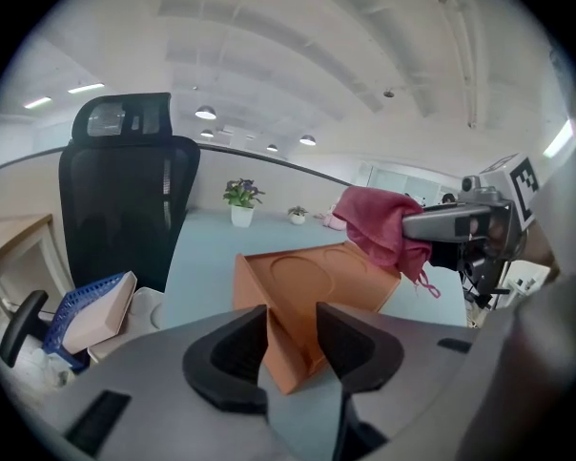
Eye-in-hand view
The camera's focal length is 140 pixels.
The point at (221, 118) to the point at (387, 283), how far?
1: 598.4 centimeters 2: 1870.6 centimeters 3: 874.9 centimeters 4: 1279.3 centimeters
=> 1
Which one is less deep in the scene, the point at (360, 294) or the point at (209, 224)?
1: the point at (209, 224) 2: the point at (360, 294)
=> 2
Determine whether the point at (221, 118) or the point at (408, 131) is closer to the camera.
1: the point at (221, 118) 2: the point at (408, 131)
=> 2
Which one is farther, camera-wise: the point at (257, 348) or the point at (190, 156)?
1: the point at (257, 348) 2: the point at (190, 156)
=> 2
